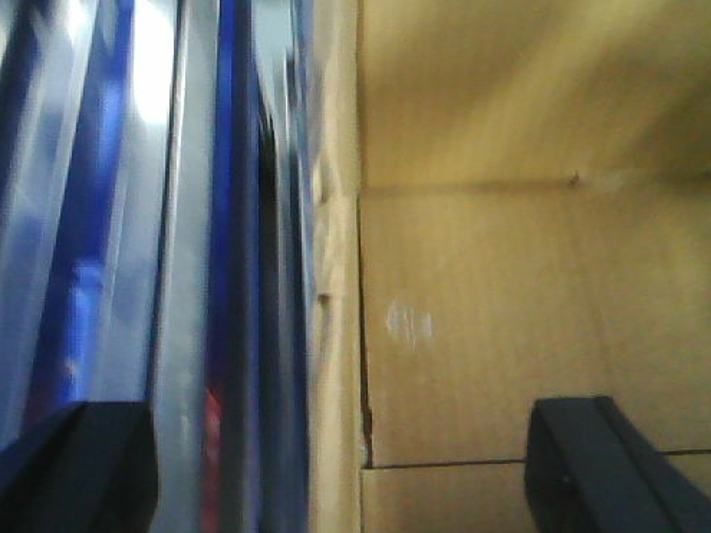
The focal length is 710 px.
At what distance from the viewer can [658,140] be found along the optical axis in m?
0.346

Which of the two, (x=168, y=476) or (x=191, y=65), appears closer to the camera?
(x=168, y=476)

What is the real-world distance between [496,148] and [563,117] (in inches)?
1.35

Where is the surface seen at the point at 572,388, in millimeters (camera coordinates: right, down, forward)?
(97, 54, 323)

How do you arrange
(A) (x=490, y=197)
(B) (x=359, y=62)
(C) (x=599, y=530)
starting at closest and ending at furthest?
(C) (x=599, y=530), (B) (x=359, y=62), (A) (x=490, y=197)

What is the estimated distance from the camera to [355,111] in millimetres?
301

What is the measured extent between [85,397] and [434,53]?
204mm

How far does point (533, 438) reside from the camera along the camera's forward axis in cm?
10.6

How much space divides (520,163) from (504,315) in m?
0.077

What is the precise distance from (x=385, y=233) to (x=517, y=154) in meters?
0.075

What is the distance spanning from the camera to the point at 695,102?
319 mm

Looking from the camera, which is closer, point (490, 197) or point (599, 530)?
point (599, 530)

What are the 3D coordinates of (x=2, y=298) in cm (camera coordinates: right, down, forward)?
(-16.8, 1.5, 33.5)

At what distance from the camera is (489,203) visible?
1.205 ft

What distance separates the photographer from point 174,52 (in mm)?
425

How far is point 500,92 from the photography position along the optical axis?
30.4cm

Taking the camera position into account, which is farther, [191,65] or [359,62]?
[191,65]

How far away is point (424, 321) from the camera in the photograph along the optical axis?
13.31 inches

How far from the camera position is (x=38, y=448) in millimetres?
91

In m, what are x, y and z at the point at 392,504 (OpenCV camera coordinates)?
(0.015, 0.098, 0.298)

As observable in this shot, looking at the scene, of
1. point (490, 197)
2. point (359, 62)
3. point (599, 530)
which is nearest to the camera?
point (599, 530)

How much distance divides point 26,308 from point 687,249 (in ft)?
1.056

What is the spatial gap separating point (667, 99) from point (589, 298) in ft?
0.318
